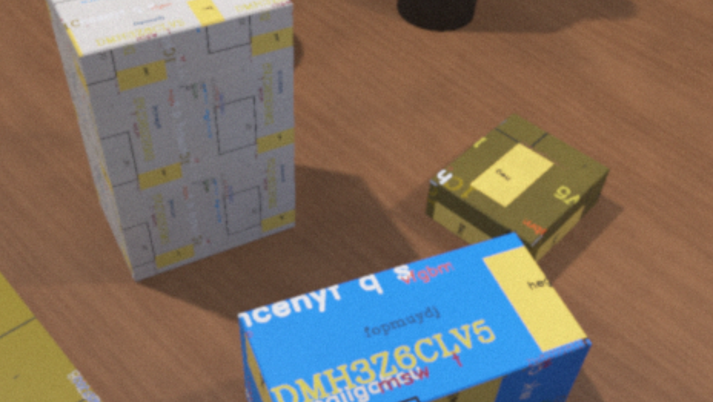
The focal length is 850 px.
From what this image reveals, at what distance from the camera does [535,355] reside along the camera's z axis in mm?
355

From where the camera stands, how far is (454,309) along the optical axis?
1.213 ft

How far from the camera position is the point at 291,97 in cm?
42.2

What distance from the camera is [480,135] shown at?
0.56 metres

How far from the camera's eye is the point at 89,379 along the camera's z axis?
0.42 meters

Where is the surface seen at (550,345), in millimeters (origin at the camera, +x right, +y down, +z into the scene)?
(84, 62, 359)

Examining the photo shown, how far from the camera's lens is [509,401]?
14.58 inches

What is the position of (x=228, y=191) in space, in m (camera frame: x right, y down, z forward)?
(-0.067, -0.005, 0.446)

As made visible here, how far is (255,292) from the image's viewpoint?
18.08 inches

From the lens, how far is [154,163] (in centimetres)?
40.9

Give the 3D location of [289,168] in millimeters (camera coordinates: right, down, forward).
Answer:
(-36, -18, 456)

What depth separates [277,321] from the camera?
14.21 inches
